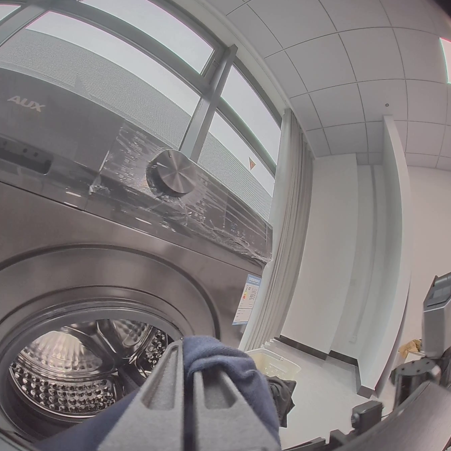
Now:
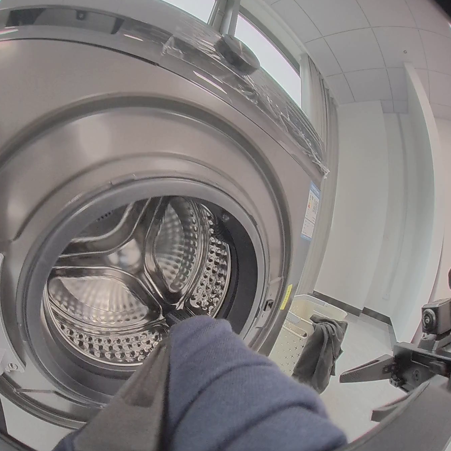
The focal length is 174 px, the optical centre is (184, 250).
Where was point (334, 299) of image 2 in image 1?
[300, 343]
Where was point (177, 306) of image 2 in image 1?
[130, 359]
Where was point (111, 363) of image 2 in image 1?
[60, 414]
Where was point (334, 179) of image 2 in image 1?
[303, 230]
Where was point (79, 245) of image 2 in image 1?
hidden
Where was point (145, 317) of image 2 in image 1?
[99, 367]
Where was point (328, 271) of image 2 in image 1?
[295, 317]
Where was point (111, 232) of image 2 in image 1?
hidden
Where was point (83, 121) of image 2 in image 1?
[26, 267]
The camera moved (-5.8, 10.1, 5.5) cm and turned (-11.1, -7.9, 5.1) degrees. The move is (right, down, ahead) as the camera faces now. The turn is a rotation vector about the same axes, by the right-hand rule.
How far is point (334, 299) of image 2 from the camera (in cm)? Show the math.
Match in image 1: (300, 343)
Lens distortion: too large to triangulate
Depth by eye ~ 176.9 cm
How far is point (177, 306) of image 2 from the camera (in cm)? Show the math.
Match in image 1: (130, 359)
Lens distortion: too large to triangulate
Depth by eye ~ 56.8 cm
